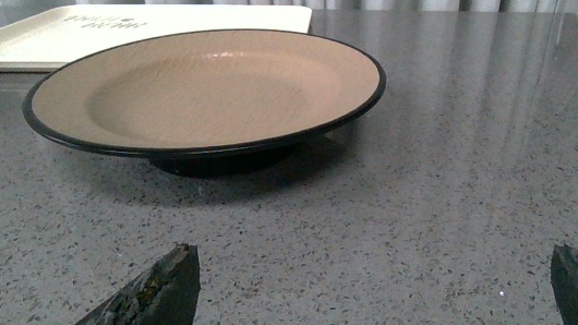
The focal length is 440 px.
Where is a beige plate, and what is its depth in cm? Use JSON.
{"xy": [208, 88], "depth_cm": 34.1}
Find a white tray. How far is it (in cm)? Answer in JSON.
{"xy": [45, 41], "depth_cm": 54.5}
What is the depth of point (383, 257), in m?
0.207
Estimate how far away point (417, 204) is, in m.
0.244
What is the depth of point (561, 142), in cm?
31.0
